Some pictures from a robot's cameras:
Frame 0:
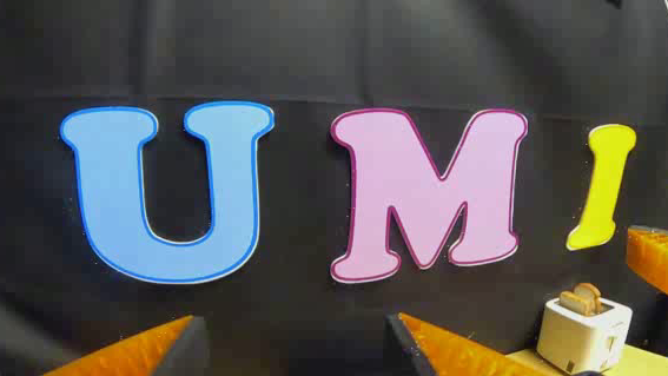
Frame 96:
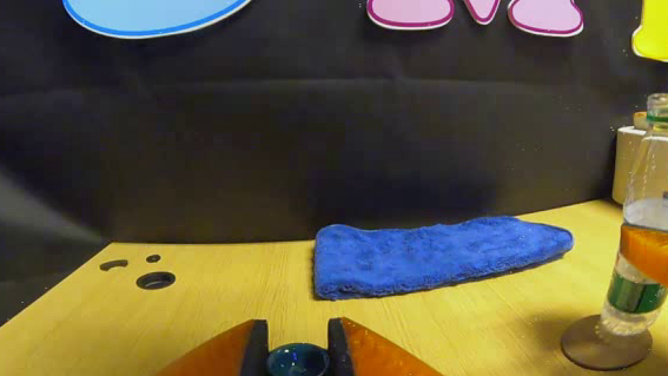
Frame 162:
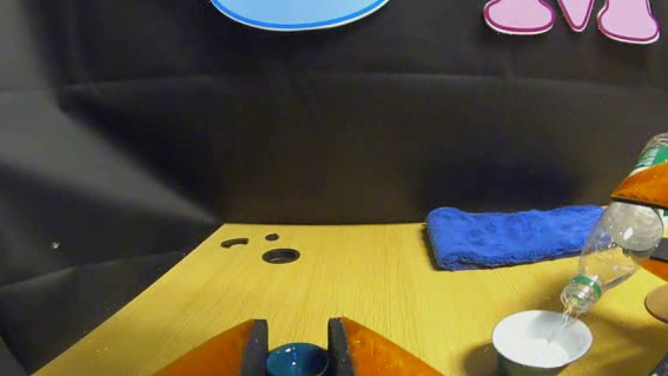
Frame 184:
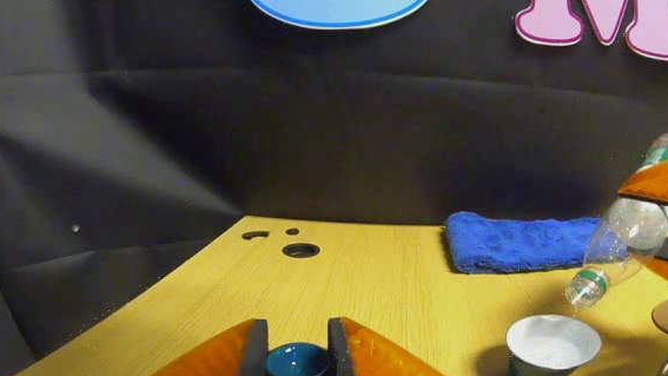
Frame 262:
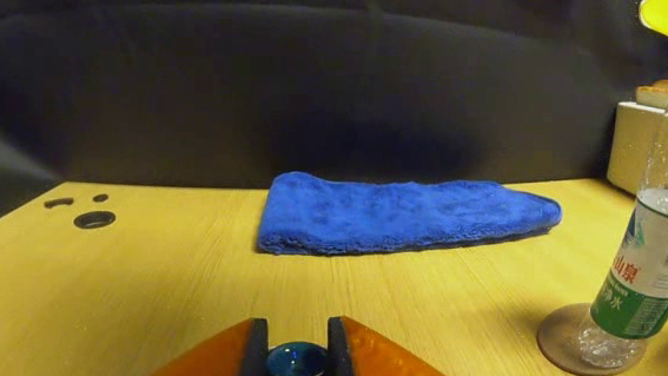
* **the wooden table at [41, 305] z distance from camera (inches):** 8.8
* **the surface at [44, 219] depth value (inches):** 15.2
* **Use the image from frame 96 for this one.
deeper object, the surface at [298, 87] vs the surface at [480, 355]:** surface at [298, 87]
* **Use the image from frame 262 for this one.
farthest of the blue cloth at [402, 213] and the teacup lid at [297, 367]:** blue cloth
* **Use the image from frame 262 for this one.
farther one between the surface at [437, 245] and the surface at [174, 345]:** surface at [437, 245]
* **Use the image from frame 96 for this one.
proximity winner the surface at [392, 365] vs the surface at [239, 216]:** surface at [392, 365]
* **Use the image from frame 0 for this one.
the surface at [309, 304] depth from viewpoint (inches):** 23.5
